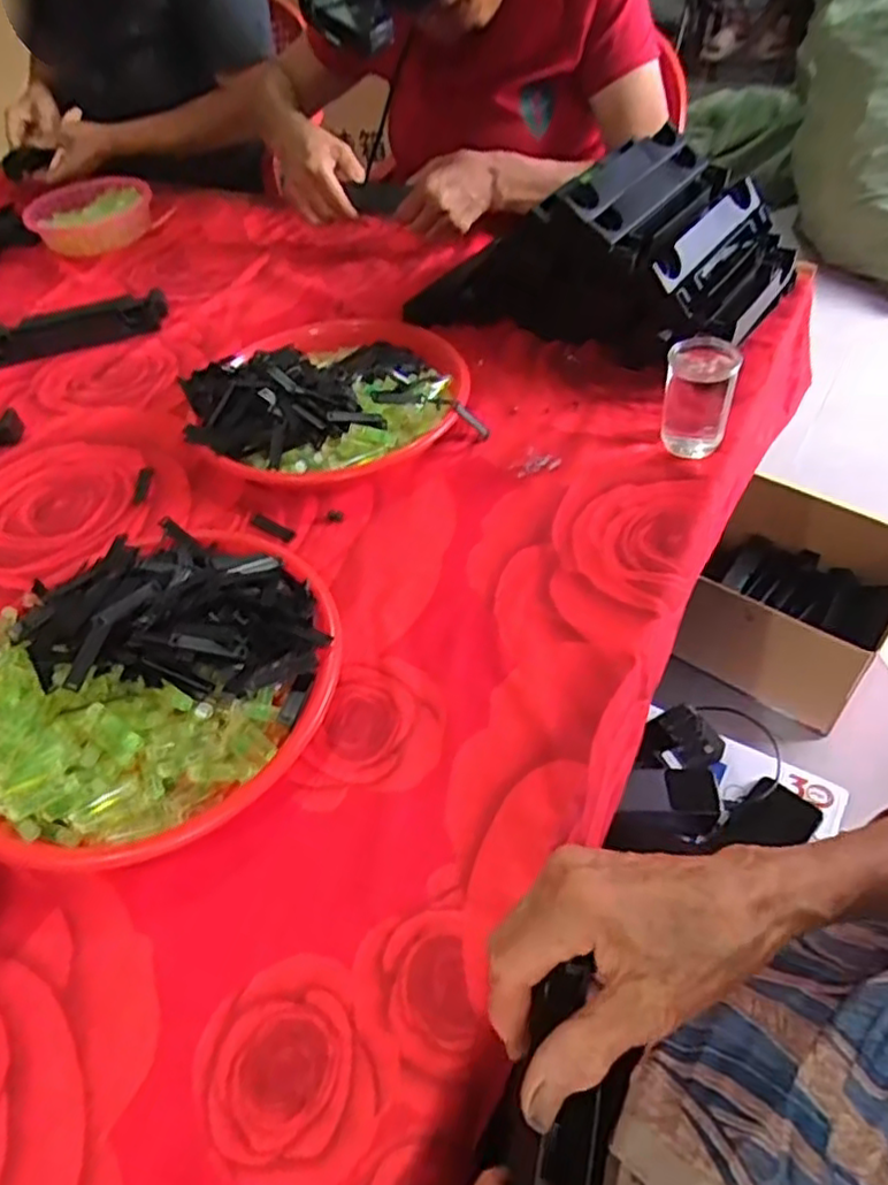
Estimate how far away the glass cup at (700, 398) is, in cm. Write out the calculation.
Edges: (710, 336), (680, 459)
True size ≈ 10.2 cm
Size in pixels = √((710 − 680)² + (459 − 336)²) = 127 px
Focal length ≈ 740 px
Depth = focal length × true size ÷ size in pixels = 740 × 10.2 ÷ 127 = 59.4 cm
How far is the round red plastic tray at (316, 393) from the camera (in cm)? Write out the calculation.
Edges: (185, 438), (467, 368)
True size ≈ 26.8 cm
Size in pixels = √((467 − 185)² + (438 − 368)²) = 291 px
Depth = focal length × true size ÷ size in pixels = 740 × 26.8 ÷ 291 = 68.2 cm
